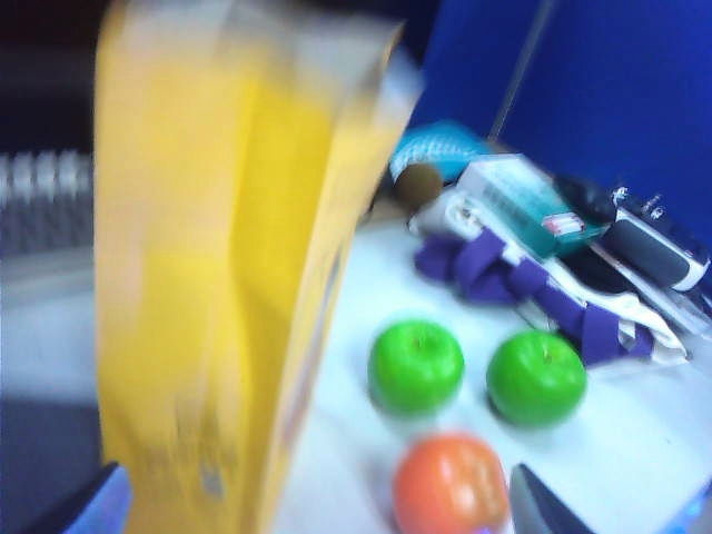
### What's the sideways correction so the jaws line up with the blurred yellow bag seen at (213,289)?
left 52 millimetres

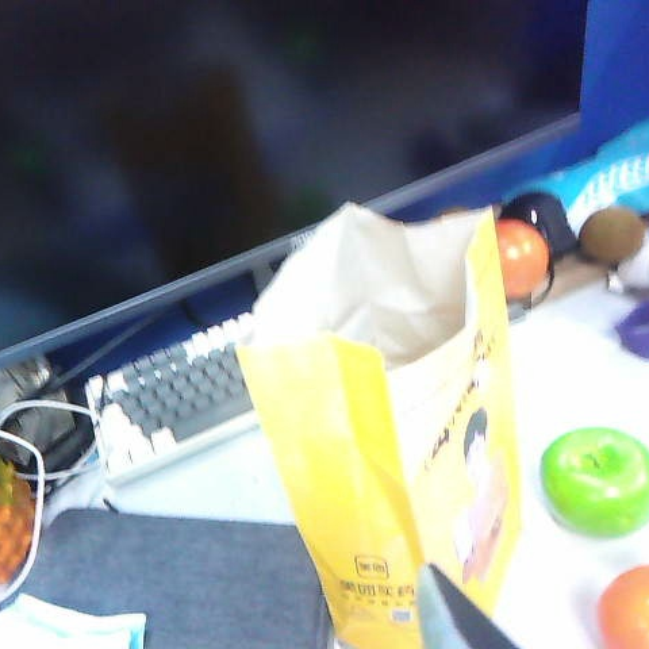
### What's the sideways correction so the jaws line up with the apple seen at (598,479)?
right 258 millimetres

